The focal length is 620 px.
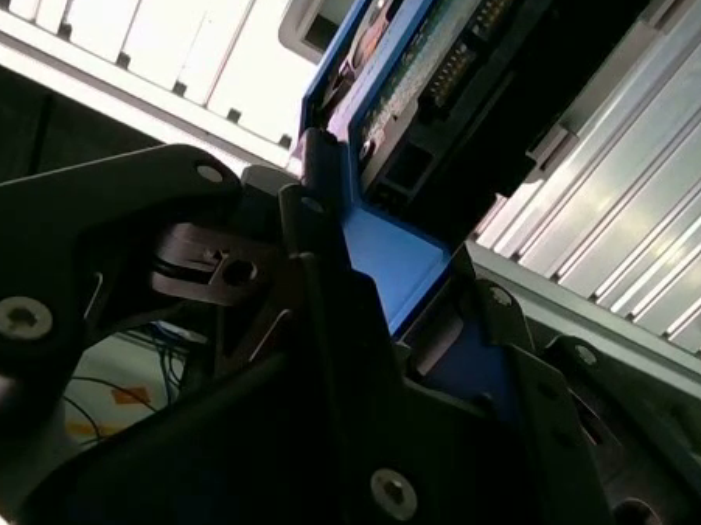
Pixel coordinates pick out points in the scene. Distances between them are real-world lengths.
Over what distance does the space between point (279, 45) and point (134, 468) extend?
0.367m

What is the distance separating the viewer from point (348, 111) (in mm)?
167

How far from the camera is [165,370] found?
1414mm

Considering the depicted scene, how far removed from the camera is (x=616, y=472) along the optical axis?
0.111 meters

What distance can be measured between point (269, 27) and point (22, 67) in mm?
166

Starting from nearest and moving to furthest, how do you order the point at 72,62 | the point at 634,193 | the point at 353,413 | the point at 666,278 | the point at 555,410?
the point at 353,413 < the point at 555,410 < the point at 72,62 < the point at 634,193 < the point at 666,278

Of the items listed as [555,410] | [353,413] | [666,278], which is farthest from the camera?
[666,278]

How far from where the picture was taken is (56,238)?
80 millimetres

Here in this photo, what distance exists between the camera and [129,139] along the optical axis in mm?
1262

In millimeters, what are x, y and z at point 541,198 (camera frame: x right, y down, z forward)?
(140, -47, 455)

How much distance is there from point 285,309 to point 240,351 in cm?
1.4

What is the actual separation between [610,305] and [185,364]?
3.498ft

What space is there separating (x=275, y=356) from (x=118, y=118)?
1.227 ft

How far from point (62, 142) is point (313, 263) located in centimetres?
133.2

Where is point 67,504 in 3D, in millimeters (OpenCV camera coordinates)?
(-27, 23, 57)

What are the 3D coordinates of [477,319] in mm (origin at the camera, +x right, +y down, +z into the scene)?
(25, 11, 122)

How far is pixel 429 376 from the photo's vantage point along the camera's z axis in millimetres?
127

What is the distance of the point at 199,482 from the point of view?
6.5cm

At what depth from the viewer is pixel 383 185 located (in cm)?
13.3

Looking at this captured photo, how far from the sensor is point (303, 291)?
0.092 meters

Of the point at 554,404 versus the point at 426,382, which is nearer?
the point at 554,404

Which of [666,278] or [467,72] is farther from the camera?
[666,278]

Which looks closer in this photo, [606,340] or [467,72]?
[467,72]
